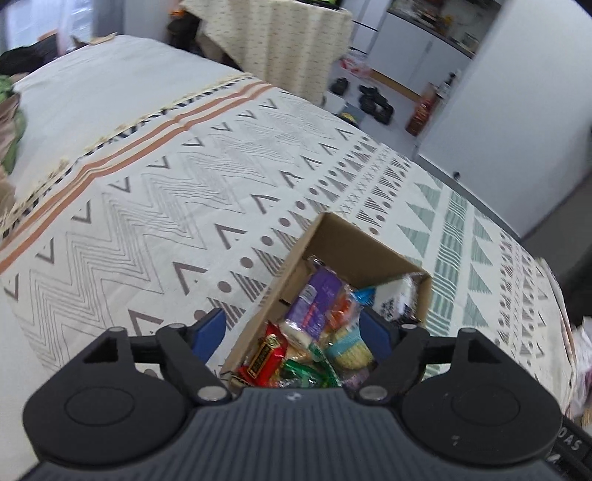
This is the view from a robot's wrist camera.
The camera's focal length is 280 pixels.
(1) If you stretched a string from the purple packet at pixel (318, 296) straight to the surface at (460, 171), how long would it be? In centimetres, please. Reply in plain English. It may not be in the frame, in which case answer None.
Solution: My estimate is 152.3 centimetres.
(2) Locate a red candy packet with one point. It may not be in the frame, in which case answer None.
Solution: (265, 357)
(3) From where the camera sits, does the surface at (445, 148) lie nearer than the brown cardboard box at pixel (355, 244)? Answer yes or no. It may not be in the frame, in which case answer None.
Solution: no
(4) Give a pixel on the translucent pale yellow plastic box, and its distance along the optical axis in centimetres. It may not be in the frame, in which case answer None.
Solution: None
